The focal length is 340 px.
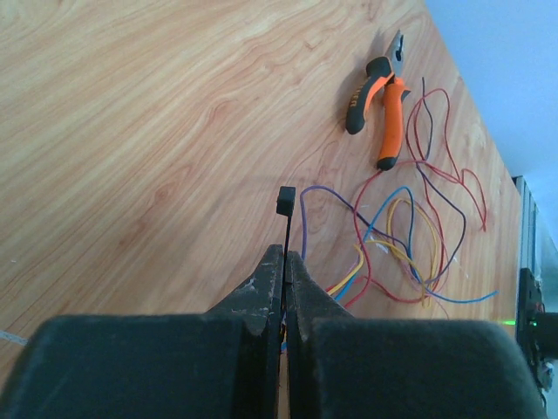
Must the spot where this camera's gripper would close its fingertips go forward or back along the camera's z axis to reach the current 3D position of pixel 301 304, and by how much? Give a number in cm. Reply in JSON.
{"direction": "back", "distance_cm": 6.4}

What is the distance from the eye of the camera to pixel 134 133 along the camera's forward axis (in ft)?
0.518

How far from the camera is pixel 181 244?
16.3 centimetres

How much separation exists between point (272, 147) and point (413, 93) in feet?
0.791

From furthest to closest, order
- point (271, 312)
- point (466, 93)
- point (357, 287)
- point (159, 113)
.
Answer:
point (466, 93) > point (357, 287) > point (159, 113) > point (271, 312)

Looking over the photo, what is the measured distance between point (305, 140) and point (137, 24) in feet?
0.397

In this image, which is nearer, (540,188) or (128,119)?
(128,119)

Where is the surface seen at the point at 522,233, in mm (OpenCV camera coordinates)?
(403, 35, 570)

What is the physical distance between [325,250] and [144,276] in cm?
12.1

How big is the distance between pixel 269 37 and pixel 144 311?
0.193m

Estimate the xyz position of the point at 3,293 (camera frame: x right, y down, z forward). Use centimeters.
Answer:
(-9.7, 2.8, 11.6)

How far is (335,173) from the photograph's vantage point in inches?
10.01

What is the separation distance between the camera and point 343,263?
0.240 meters

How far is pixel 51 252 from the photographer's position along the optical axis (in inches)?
5.02

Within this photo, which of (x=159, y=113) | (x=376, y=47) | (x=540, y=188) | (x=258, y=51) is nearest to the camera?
(x=159, y=113)

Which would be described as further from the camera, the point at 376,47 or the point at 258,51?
the point at 376,47

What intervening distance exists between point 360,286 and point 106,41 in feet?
0.699

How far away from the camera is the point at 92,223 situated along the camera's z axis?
139mm

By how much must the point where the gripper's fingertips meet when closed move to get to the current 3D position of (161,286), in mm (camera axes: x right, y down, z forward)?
(-54, 15, 3)

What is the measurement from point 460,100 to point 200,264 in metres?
0.472

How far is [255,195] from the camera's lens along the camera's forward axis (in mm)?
200

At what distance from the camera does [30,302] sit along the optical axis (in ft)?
0.395

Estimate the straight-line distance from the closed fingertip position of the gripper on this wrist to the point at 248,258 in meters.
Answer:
0.043

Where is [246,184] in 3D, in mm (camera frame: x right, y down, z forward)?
(-22, -16, 197)

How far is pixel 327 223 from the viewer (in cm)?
23.7

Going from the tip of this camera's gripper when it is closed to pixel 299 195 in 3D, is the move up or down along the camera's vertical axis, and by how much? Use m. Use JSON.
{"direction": "up", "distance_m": 0.029}

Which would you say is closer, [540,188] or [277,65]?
[277,65]
